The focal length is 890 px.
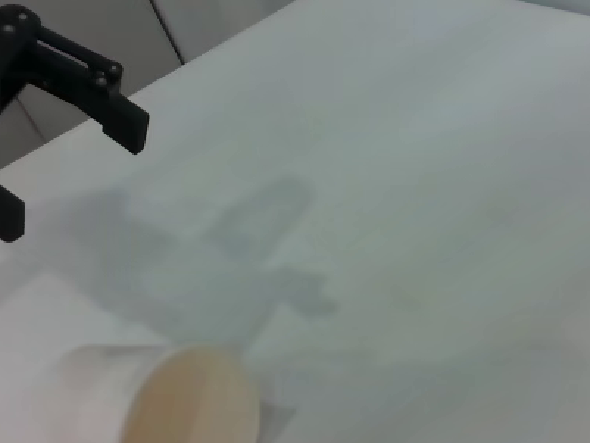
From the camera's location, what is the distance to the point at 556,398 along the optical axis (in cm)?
35.9

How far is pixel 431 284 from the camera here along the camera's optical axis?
1.454 ft

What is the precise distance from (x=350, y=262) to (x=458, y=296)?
0.240ft

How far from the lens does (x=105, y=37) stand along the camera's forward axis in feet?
4.868

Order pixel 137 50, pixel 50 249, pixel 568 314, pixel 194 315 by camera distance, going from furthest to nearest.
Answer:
pixel 137 50 > pixel 50 249 > pixel 194 315 > pixel 568 314

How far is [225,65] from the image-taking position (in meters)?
0.762

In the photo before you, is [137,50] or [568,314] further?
[137,50]

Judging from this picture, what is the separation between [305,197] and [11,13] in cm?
24.4

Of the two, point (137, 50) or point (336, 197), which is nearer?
point (336, 197)

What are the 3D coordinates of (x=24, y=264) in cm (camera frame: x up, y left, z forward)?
(-2.9, 17.8, 60.5)

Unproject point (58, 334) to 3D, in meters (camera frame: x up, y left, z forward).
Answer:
(-0.066, 0.136, 0.524)

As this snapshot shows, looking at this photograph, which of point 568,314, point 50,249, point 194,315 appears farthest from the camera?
point 50,249

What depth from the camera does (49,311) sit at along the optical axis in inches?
21.51

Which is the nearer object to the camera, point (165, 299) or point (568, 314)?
point (568, 314)

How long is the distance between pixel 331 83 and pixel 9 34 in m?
0.354

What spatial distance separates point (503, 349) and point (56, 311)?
281 millimetres

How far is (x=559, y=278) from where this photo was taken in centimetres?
41.4

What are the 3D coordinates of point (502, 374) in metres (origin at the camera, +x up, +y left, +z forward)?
(-0.066, -0.090, 0.379)

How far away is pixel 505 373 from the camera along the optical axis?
37.9 centimetres

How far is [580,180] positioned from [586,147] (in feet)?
0.097

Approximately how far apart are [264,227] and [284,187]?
4.0 centimetres

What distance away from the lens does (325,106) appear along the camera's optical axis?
2.091 ft

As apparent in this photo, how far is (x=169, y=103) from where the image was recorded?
736 mm
